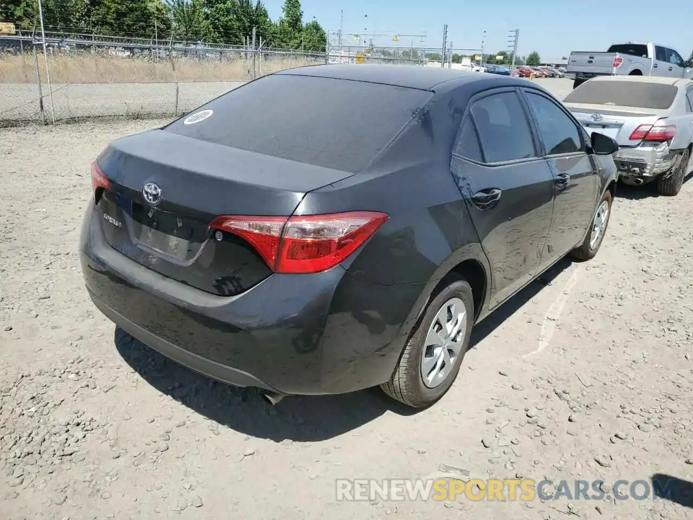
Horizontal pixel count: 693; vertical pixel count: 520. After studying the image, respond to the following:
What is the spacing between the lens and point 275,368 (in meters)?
2.29

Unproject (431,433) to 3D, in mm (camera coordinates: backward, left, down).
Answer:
(-2906, -443, 902)

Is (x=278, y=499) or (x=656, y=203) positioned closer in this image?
(x=278, y=499)

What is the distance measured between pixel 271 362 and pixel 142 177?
1.04m

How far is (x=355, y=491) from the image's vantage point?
2512 mm

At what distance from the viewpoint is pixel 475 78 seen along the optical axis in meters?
3.35

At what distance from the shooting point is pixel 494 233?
3.12 metres

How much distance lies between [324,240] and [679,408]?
2.43 m

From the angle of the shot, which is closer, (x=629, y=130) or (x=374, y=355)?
(x=374, y=355)

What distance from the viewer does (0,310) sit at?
12.2ft

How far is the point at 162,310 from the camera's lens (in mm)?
2457

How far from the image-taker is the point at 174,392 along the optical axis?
121 inches

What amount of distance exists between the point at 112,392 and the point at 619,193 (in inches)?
306

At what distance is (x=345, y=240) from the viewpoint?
2.24 metres

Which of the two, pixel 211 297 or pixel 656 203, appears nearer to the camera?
pixel 211 297

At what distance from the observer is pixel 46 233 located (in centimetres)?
512

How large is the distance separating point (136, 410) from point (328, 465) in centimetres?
106

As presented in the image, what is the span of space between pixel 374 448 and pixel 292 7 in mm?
62359

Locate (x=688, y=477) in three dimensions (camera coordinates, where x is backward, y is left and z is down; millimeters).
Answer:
(-2691, -1646, 1046)

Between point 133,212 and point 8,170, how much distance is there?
595 cm

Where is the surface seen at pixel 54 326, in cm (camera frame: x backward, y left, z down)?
(-359, 188, 43)

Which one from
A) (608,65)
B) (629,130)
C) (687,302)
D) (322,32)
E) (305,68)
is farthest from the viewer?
(322,32)

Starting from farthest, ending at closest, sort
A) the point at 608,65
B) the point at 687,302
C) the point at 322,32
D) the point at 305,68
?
1. the point at 322,32
2. the point at 608,65
3. the point at 687,302
4. the point at 305,68
